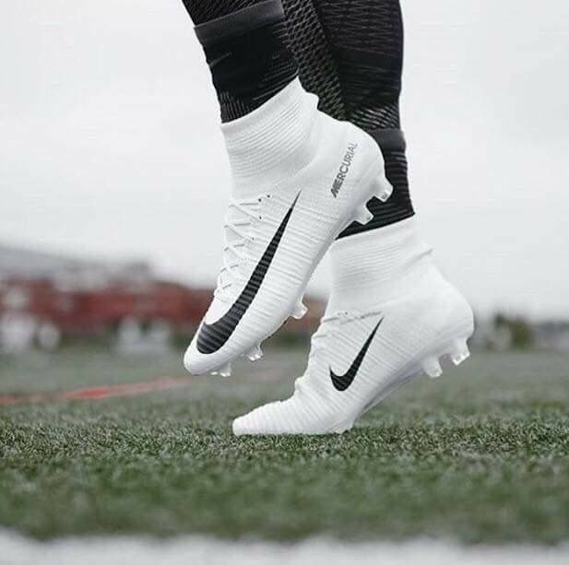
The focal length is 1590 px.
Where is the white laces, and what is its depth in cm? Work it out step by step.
Location: (235, 241)
Endpoints: (222, 296), (245, 200)
Size in the image = sqrt((245 - 222)^2 + (296 - 200)^2) = 99 px
Real size: about 10.1 cm
Depth = focal length * real size / size in the image = 1590 * 10.1 / 99 = 162.2 cm
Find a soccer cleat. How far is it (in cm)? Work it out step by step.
Location: (281, 218)
Endpoints: (212, 370), (323, 113)
Size in the image = sqrt((323 - 212)^2 + (370 - 113)^2) = 280 px
Real size: about 28.7 cm
Depth = focal length * real size / size in the image = 1590 * 28.7 / 280 = 163.0 cm
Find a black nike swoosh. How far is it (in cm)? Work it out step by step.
Location: (243, 300)
Endpoints: (205, 353), (299, 193)
Size in the image = sqrt((299 - 205)^2 + (353 - 193)^2) = 186 px
Real size: about 18.8 cm
Depth = focal length * real size / size in the image = 1590 * 18.8 / 186 = 160.7 cm
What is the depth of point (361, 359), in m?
1.73
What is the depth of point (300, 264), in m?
1.62
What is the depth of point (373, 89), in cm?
175.3
